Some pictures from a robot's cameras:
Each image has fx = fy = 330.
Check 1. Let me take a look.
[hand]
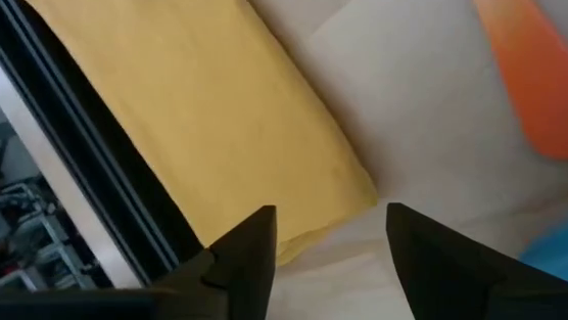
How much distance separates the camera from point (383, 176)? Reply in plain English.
5.3 inches, roughly.
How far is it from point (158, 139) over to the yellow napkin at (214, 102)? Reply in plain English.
Roughly 2.1 inches.
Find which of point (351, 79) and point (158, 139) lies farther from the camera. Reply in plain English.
Point (158, 139) is the farther one.
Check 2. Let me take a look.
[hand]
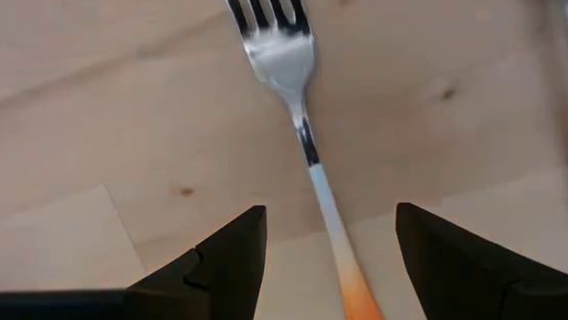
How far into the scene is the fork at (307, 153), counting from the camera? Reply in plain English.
I'd say 5.3 inches.
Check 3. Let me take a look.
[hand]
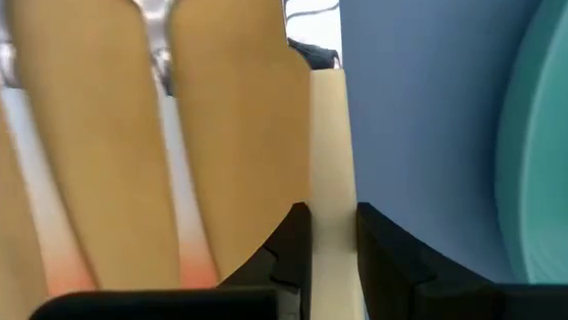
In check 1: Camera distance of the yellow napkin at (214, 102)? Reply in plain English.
Around 6.3 inches.
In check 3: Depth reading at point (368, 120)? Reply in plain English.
The camera is 5.3 inches from point (368, 120).
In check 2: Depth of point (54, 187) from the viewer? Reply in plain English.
Its depth is about 6.1 inches.
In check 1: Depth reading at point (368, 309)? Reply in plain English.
Roughly 6.5 inches.
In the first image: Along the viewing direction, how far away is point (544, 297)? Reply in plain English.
The camera is 1.8 inches from point (544, 297).
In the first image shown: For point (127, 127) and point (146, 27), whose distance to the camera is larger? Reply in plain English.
It would be point (127, 127).
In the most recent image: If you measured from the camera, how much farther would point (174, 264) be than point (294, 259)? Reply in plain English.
Point (174, 264) is 1.9 inches farther back.
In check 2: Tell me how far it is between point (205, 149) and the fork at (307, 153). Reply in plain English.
Best guess: 1.7 inches.
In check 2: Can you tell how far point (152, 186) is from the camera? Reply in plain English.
5.8 inches from the camera.
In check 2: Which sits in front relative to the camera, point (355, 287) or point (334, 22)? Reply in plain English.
Point (334, 22) is closest.
